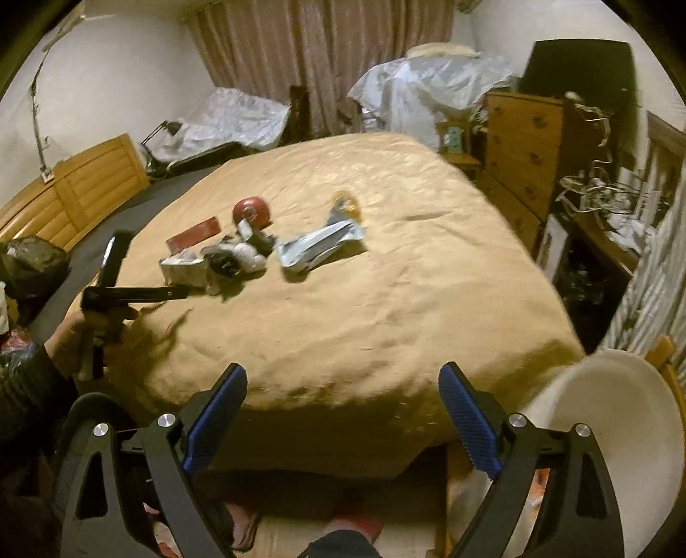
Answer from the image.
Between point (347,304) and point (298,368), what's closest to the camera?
Closer: point (298,368)

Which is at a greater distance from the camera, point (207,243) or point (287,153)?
Point (287,153), I'd say.

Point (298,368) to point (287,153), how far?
That's roughly 1.138 metres.

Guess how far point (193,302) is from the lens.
Looks like 0.354 metres.

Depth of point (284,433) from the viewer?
It's about 0.252 metres away.

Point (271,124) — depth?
The depth is 1.831 metres.

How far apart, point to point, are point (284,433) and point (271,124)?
About 2.287 metres.

